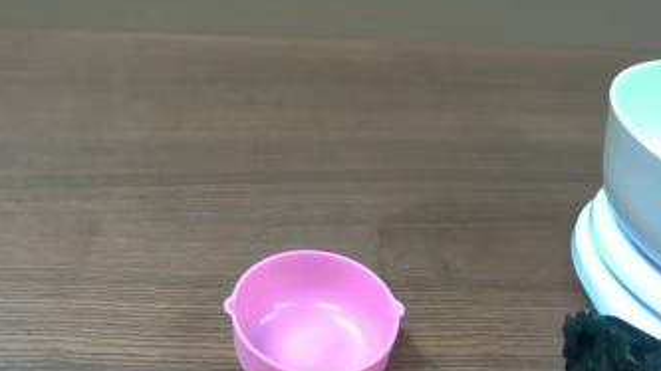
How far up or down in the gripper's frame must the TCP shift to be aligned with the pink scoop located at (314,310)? 15.1 centimetres down
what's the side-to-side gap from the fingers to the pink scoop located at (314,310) 1.6 centimetres to the right
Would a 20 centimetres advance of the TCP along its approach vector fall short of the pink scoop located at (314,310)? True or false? False
